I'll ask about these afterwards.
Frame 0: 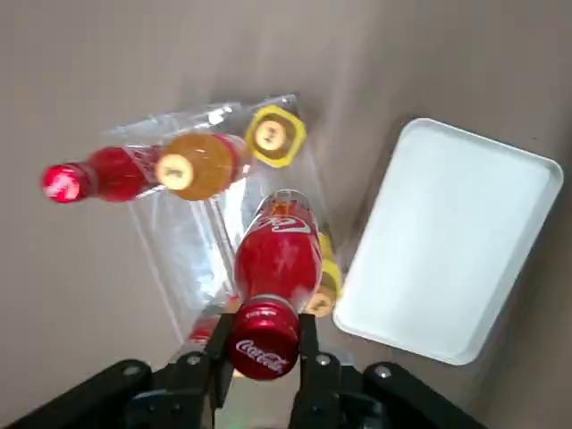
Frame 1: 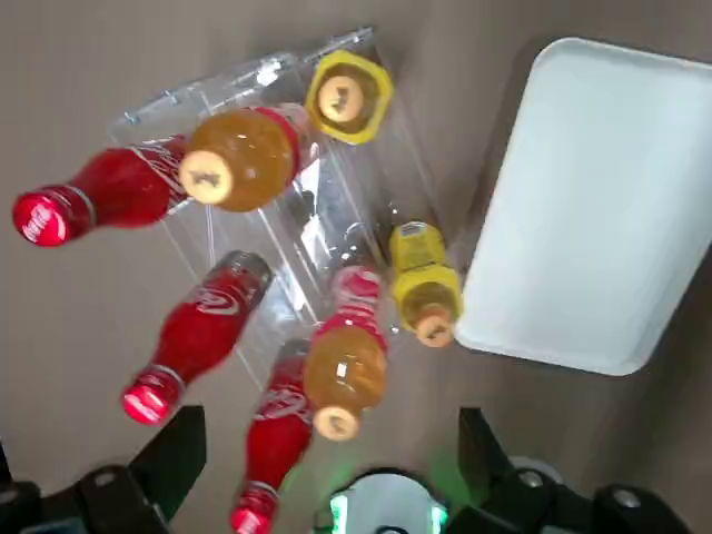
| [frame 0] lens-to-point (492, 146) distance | 538 mm. |
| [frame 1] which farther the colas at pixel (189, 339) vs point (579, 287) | Point (579, 287). |
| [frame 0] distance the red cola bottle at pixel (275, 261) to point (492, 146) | 509 mm. |
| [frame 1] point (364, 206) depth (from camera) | 529 mm. |
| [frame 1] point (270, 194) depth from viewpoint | 282 mm. |
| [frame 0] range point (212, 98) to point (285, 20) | 161 mm. |
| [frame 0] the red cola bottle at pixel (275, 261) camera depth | 172 mm. |
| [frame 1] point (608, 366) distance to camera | 587 mm. |
